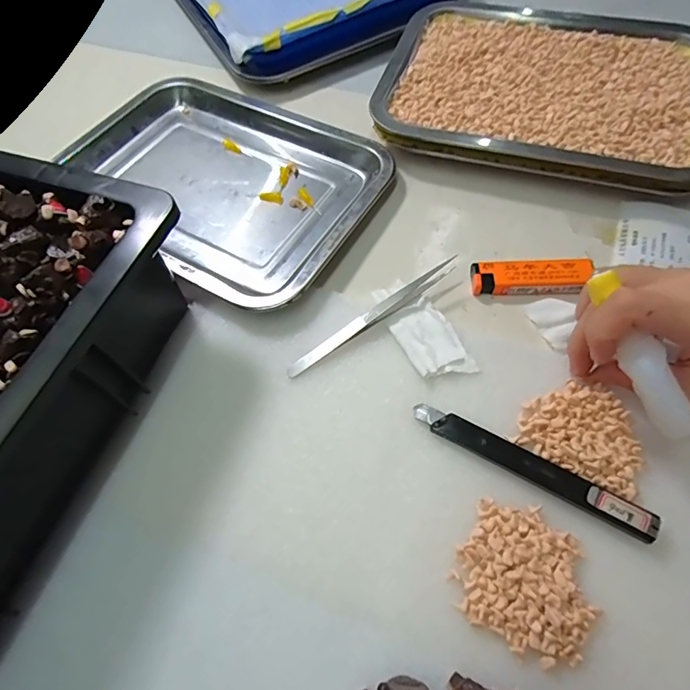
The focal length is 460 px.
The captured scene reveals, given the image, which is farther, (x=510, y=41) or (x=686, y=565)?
(x=510, y=41)

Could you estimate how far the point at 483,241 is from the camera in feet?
1.130

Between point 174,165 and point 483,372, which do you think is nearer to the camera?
point 483,372

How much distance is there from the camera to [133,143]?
1.345 ft

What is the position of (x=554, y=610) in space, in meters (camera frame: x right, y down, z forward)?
(0.100, 0.127, 0.218)

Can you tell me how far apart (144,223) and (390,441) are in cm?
18.9

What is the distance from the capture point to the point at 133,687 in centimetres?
25.8

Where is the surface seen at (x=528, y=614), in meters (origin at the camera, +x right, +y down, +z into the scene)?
(0.088, 0.129, 0.219)

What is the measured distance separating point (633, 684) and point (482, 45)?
46.0 cm

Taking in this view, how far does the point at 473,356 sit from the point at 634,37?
0.337 m

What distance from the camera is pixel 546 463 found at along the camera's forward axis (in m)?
0.254

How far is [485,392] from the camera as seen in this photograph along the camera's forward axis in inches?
11.04

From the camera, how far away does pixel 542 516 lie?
9.70 inches

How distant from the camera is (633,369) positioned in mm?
230

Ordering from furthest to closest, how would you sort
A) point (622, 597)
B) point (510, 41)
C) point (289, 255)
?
point (510, 41), point (289, 255), point (622, 597)

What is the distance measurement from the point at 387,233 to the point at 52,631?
0.326m

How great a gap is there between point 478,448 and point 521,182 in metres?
0.214

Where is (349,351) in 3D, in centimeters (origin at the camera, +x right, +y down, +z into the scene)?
(0.3, 0.4, 30.1)

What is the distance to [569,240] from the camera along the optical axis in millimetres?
340

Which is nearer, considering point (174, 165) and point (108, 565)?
point (108, 565)

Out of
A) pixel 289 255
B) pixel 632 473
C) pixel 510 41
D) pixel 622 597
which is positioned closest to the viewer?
pixel 622 597

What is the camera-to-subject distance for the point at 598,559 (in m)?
0.234

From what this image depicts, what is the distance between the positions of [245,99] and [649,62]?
1.130 feet
